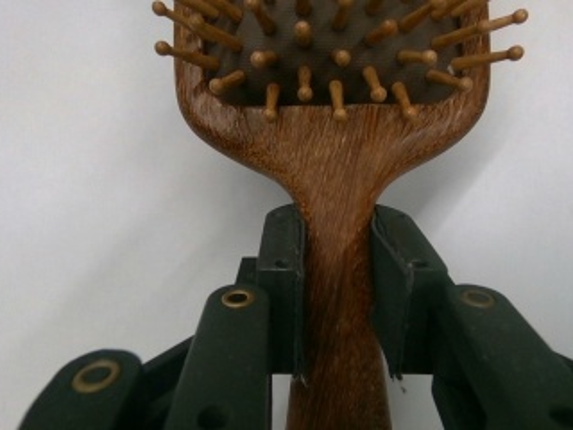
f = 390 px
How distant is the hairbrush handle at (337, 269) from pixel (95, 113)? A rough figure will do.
It comes to 13 cm.
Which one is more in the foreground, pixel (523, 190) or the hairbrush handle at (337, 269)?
The hairbrush handle at (337, 269) is closer.
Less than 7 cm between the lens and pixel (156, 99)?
nope
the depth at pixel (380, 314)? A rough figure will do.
8 cm or so.
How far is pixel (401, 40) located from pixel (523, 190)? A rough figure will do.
About 8 cm, straight-line.
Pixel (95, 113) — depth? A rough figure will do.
It's about 16 cm away.
